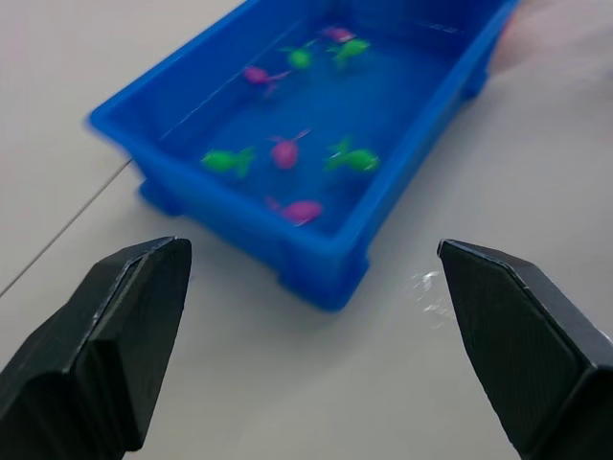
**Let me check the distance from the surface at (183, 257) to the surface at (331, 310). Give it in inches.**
about 6.3 inches

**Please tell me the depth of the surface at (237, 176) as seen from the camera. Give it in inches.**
about 11.6 inches

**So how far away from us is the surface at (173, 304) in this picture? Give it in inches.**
about 3.5 inches

